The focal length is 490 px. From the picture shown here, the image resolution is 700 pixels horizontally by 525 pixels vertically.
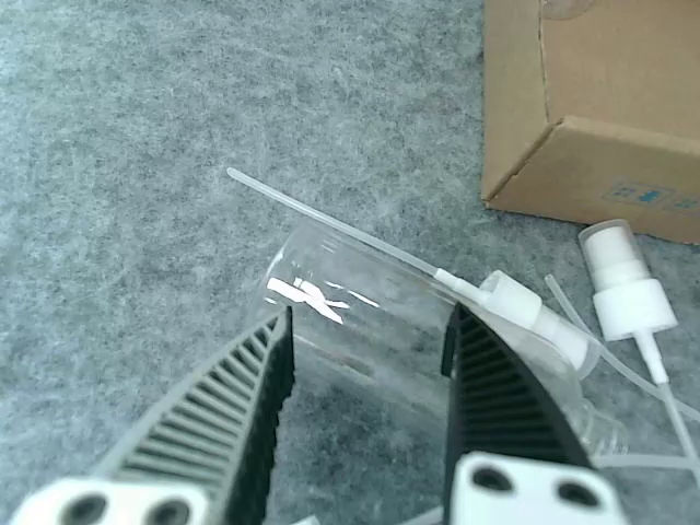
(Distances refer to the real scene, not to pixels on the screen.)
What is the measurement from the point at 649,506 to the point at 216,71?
24.7 centimetres

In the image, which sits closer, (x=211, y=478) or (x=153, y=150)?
(x=211, y=478)

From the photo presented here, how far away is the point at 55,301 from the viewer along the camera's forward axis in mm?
182

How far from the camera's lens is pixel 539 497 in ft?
0.229

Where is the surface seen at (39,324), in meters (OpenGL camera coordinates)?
(-0.112, -0.020, -0.179)

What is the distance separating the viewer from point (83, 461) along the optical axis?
0.164 metres

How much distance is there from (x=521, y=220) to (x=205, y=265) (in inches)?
5.26

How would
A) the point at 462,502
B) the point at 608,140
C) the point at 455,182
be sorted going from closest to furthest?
the point at 462,502
the point at 608,140
the point at 455,182

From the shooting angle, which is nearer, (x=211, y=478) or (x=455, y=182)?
(x=211, y=478)

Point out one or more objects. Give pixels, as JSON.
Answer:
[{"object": "clear bottle", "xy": [361, 296]}]

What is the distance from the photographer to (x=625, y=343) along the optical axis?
0.192 meters

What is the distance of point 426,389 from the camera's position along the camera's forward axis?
166 mm

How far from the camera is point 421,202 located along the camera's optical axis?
214mm

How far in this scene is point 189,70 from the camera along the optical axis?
23.1 centimetres

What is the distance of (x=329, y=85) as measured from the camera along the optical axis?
233 millimetres

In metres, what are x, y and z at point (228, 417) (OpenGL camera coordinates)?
(-0.022, -0.028, -0.091)

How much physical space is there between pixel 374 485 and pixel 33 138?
0.641ft

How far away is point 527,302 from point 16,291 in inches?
7.25
